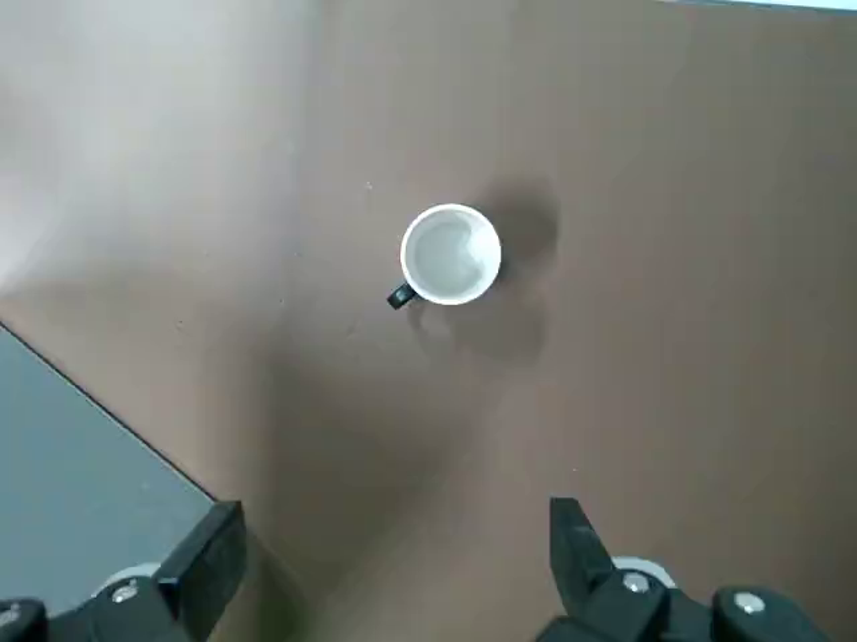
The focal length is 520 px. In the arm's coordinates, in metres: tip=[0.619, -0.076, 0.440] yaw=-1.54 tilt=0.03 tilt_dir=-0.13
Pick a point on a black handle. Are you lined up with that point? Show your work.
Black handle: pixel (403, 293)
Spot straight below the gripper: (422, 339)
Error right in the picture ≈ -0.016 m
Error up in the picture ≈ 0.055 m
Picture right, in the arm's axes = (cos(yaw), sin(yaw)) = (cos(-1.54), sin(-1.54)) = (0.031, -1.000)
Picture up, in the arm's axes = (-sin(yaw), cos(yaw)) = (1.000, 0.031)
Move = error right · picture right + error up · picture up = -0.016 · (0.031, -1.000) + 0.055 · (1.000, 0.031) = (0.055, 0.018) m
New position = tip + move = (0.619, -0.076) + (0.055, 0.018) = (0.674, -0.058) m
Length of the move = √(0.055² + 0.018²) = 0.058 m
Lined up (within 0.02 m)? 0.058 ≥ 0.02, so no
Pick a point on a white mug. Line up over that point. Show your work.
White mug: pixel (450, 244)
Spot straight below the gripper: (422, 339)
Error right in the picture ≈ 0.032 m
Error up in the picture ≈ 0.106 m
Picture right, in the arm's axes = (cos(yaw), sin(yaw)) = (cos(-1.54), sin(-1.54)) = (0.031, -1.000)
Picture up, in the arm's axes = (-sin(yaw), cos(yaw)) = (1.000, 0.031)
Move = error right · picture right + error up · picture up = 0.032 · (0.031, -1.000) + 0.106 · (1.000, 0.031) = (0.107, -0.029) m
New position = tip + move = (0.619, -0.076) + (0.107, -0.029) = (0.726, -0.105) m
Length of the move = √(0.107² + (-0.029)²) = 0.111 m
Already lined up (within 0.02 m)? 0.111 ≥ 0.02, so no
